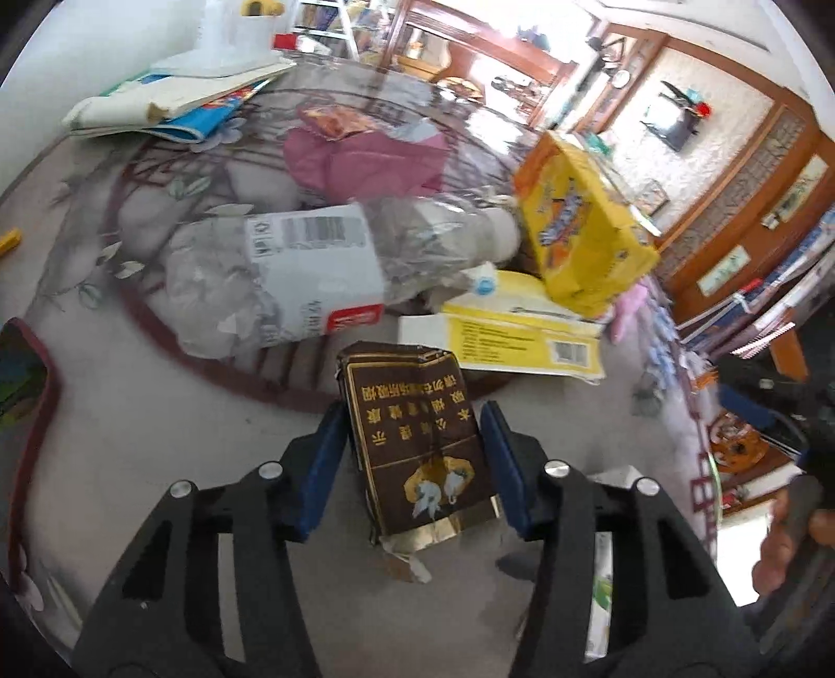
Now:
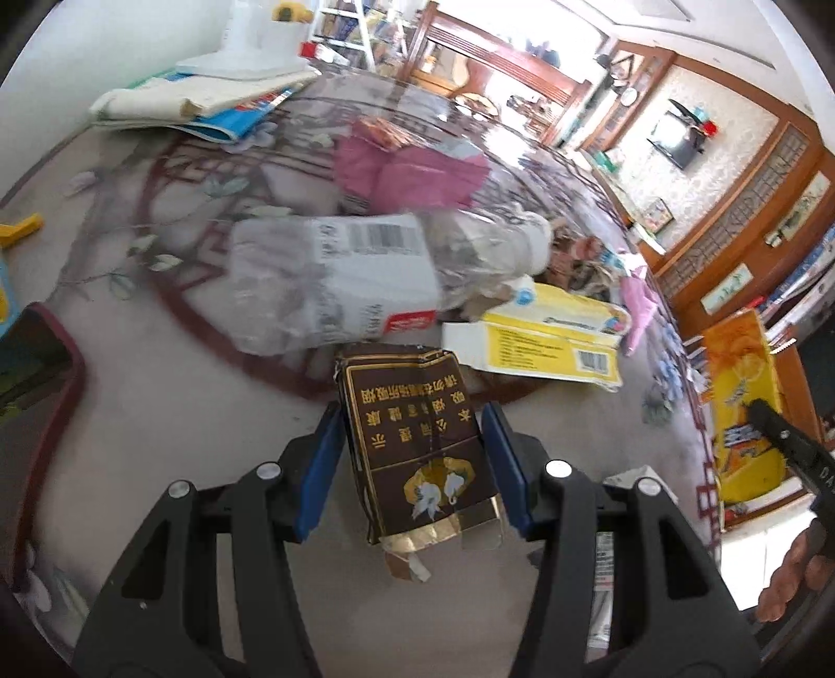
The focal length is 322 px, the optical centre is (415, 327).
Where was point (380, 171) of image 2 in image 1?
[329, 161]
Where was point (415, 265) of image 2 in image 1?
[358, 258]
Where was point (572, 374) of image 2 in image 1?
[545, 367]
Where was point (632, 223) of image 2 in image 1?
[626, 205]
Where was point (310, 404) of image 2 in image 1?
[265, 407]
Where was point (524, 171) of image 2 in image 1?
[507, 153]
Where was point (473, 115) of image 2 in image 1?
[456, 99]
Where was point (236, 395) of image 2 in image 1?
[193, 398]
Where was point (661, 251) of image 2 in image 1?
[657, 232]
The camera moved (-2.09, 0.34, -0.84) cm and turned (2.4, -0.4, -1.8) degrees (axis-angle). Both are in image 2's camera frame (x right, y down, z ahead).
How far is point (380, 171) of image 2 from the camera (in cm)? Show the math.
Same point in image 1: (329, 161)
Lens distortion: too large to triangulate
Depth by eye ≈ 15.5 cm
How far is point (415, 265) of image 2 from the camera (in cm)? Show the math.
Same point in image 1: (358, 258)
Lens distortion: small
With the camera's turn undone = (358, 258) rotated by (-2.4, 0.4, 1.8) degrees = (363, 270)
Disparity in x = 363 - 415 = -52 px
Pixels from centre = 363 - 415 = -52 px
Depth = (focal length · move right - pixels from centre · move ahead) / disparity = (322 · (-2.09) - (-52) · (-0.84)) / (-52) = (-672.98 - 43.68) / (-52) = -716.66 / (-52) = 13.8 cm
